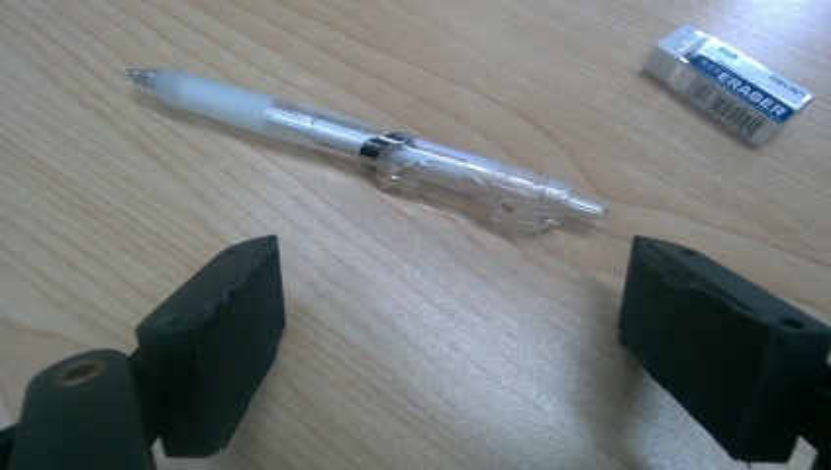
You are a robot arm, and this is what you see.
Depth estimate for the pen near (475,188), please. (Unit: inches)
Approximately 4.4 inches
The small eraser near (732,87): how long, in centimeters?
Approximately 4.3 centimeters
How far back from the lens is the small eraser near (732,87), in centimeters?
Approximately 12.5 centimeters
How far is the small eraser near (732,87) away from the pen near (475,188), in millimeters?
Approximately 85 millimeters
